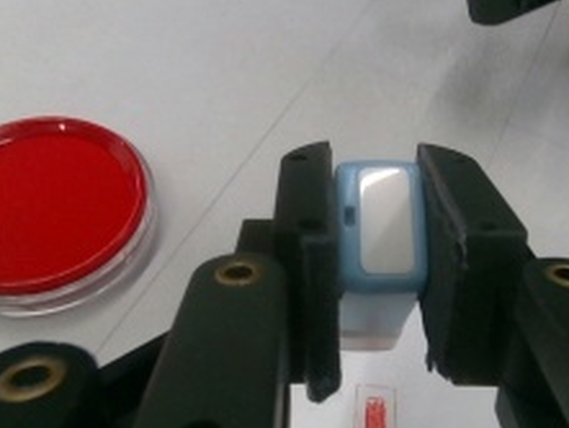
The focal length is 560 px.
What's the z-distance of pixel (x=495, y=158) from the camera in millimetres? Roughly is fine. Digits only.
Answer: 246
Which is further into the scene, pixel (x=276, y=331) or pixel (x=19, y=331)?
Answer: pixel (x=19, y=331)
How far away does pixel (x=529, y=94) sit from the point where this was shot in millimetres? Roughly is fine. Digits only.
Answer: 272
